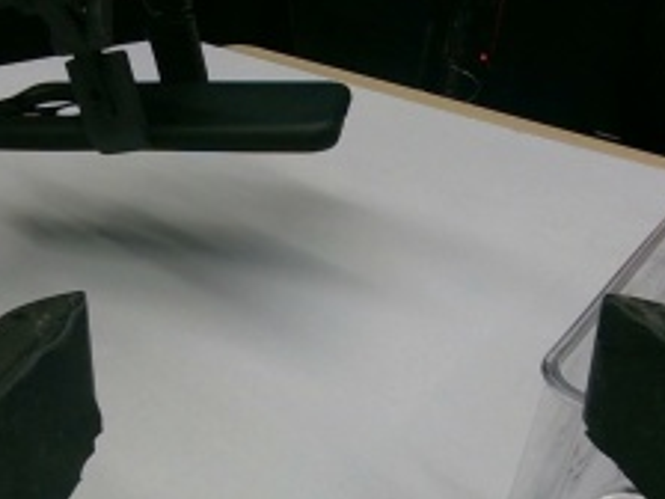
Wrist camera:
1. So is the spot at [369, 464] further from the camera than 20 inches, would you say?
No.
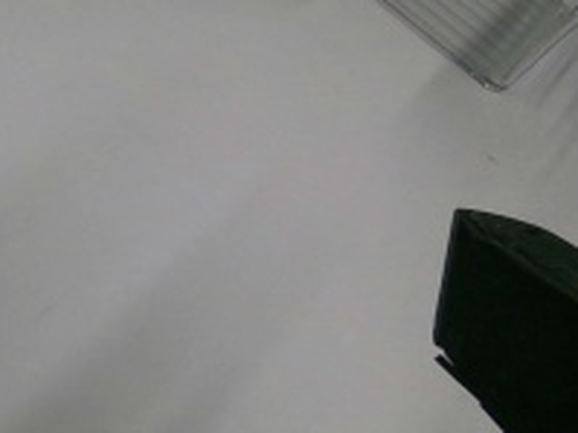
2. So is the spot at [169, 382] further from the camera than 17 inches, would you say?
No.
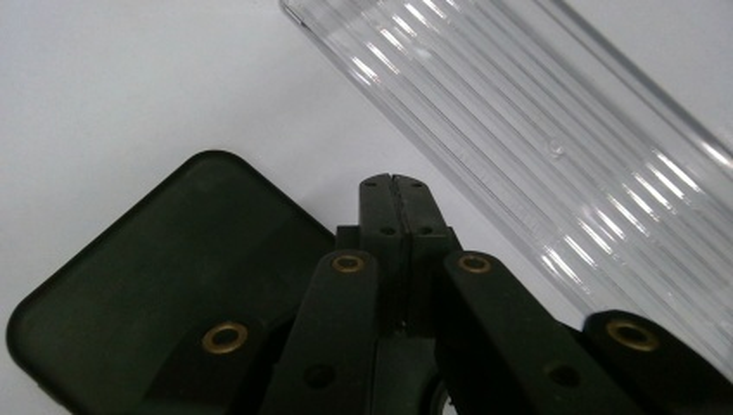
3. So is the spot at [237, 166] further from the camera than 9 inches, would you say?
No.
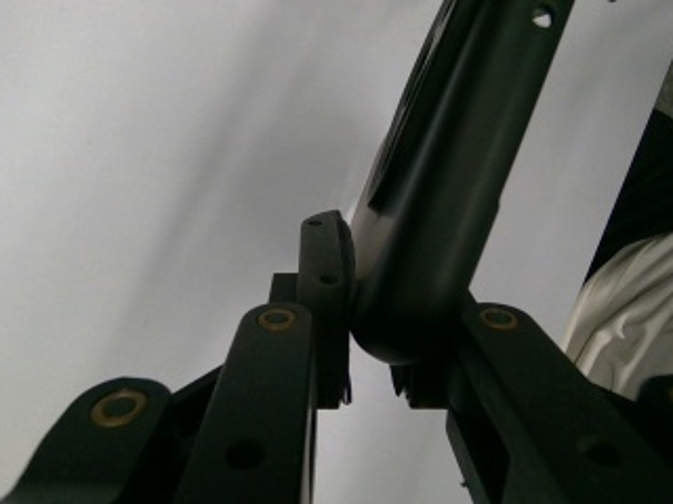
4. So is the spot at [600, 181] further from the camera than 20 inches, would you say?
No.
